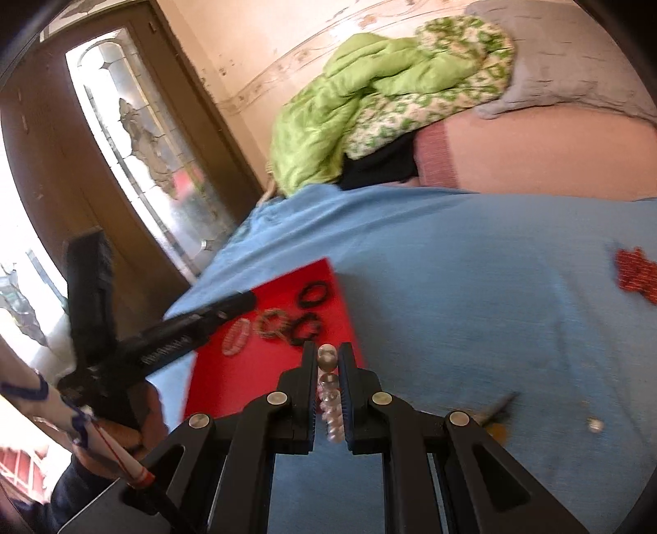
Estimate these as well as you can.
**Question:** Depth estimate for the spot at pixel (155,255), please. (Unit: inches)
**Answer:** Around 33.8 inches

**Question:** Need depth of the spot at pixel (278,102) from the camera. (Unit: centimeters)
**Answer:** Around 88.9 centimeters

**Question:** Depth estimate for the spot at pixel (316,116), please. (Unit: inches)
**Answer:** Around 23.8 inches

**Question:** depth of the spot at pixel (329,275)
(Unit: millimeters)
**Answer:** Around 417 millimeters

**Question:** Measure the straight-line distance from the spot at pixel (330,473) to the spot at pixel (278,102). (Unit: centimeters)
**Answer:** Around 122.1 centimeters

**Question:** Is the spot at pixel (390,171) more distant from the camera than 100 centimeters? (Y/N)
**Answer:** N

